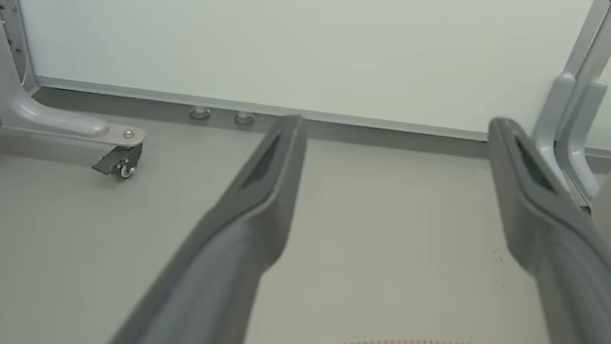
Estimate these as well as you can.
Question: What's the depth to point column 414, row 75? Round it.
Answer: 32 in.

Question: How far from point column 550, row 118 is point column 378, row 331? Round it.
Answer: roughly 21 in

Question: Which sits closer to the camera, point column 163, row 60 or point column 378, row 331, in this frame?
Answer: Point column 378, row 331 is closest.

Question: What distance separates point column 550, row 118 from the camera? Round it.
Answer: 33 in.

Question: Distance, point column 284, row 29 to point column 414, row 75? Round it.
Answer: Approximately 10 in.

